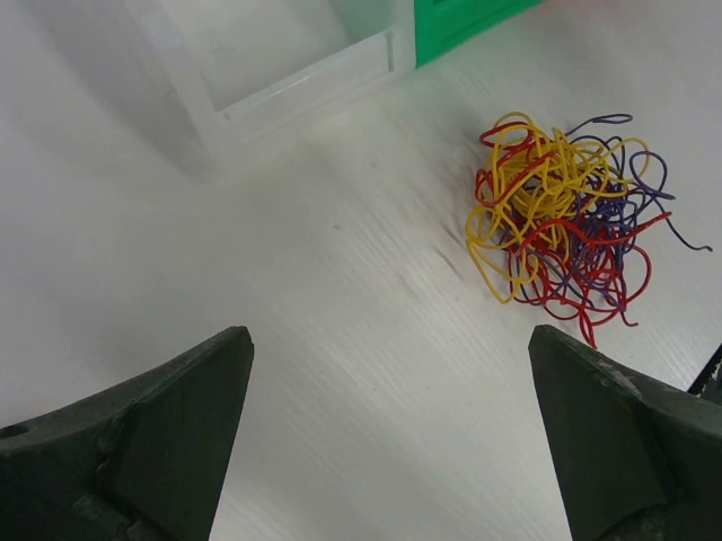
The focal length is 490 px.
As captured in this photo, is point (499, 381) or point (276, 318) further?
point (499, 381)

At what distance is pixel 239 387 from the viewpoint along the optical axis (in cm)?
13.9

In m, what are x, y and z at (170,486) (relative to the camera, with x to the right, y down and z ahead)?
(-0.037, 0.042, 0.097)

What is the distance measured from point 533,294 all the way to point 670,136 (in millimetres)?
175

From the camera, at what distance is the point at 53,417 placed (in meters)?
0.085

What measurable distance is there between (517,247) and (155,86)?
0.735 feet

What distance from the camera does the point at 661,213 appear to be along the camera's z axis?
0.349 m

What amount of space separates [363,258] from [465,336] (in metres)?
0.082

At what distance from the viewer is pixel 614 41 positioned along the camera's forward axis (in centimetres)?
34.1

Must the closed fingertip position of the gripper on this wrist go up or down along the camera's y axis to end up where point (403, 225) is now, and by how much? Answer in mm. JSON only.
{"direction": "up", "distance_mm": 46}

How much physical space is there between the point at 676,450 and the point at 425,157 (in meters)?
0.249

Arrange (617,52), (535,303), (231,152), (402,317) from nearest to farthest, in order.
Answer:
(231,152) → (402,317) → (535,303) → (617,52)

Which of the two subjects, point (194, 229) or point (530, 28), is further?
point (530, 28)

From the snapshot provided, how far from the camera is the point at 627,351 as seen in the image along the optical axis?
1.107 feet

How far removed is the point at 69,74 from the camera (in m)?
0.247

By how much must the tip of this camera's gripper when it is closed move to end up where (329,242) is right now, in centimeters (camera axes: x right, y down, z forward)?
(-2.6, -3.5, 13.1)

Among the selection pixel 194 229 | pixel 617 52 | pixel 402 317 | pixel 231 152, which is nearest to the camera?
pixel 231 152

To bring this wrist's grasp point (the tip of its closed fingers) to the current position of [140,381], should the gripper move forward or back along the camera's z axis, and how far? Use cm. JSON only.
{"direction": "back", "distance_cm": 4.7}

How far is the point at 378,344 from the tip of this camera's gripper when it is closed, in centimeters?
13.9

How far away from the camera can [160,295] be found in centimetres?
25.5

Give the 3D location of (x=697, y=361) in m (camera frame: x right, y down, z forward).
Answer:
(0.261, 0.071, 0.356)

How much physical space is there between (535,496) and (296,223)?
235 millimetres

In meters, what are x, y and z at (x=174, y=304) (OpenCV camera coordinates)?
(-0.095, 0.018, 0.257)

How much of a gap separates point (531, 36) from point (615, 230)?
143 millimetres

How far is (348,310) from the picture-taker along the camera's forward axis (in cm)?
28.2

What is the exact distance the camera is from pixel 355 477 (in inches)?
11.02

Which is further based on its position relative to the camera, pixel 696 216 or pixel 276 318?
pixel 696 216
